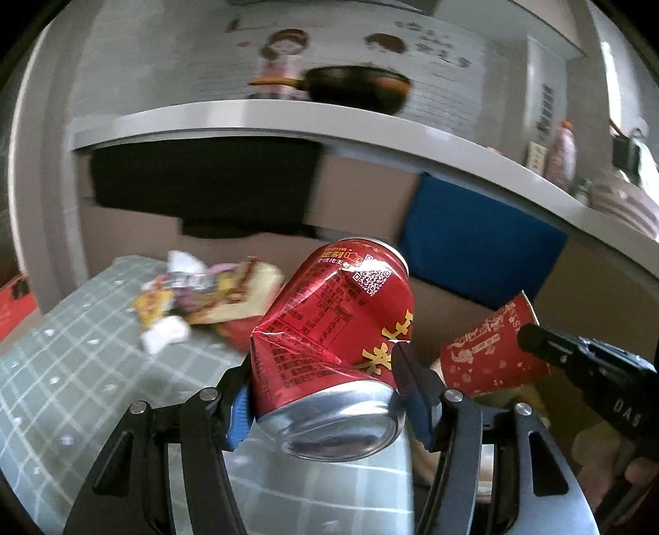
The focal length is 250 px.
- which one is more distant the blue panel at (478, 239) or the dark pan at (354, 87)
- The dark pan
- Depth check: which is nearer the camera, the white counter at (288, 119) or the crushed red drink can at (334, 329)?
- The crushed red drink can
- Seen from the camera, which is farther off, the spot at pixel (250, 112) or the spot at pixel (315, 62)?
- The spot at pixel (315, 62)
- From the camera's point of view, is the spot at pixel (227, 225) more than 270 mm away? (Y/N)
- Y
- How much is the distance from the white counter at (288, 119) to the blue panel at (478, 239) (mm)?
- Approx. 379 mm
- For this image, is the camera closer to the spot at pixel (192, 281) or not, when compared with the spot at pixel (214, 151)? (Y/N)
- Y
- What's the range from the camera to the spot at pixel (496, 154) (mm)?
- Approx. 311 mm
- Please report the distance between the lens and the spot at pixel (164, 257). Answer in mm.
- Approx. 499 mm
